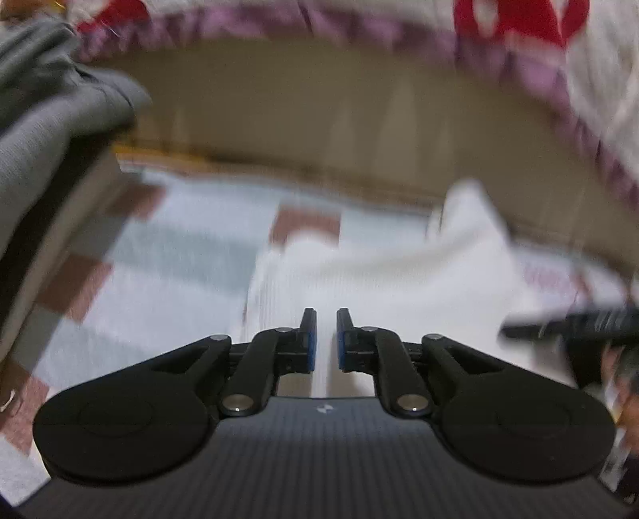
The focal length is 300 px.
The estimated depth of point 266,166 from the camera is 39 centimetres.
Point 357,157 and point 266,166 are 12 centimetres apart.
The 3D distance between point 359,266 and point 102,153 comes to 31 centimetres.
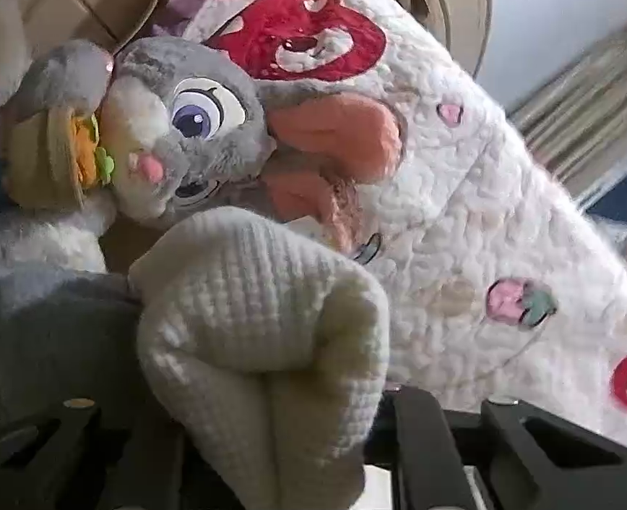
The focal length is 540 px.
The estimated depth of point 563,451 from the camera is 8 centimetres.
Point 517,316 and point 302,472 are 50 centimetres apart.
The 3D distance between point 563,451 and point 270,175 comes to 49 centimetres.
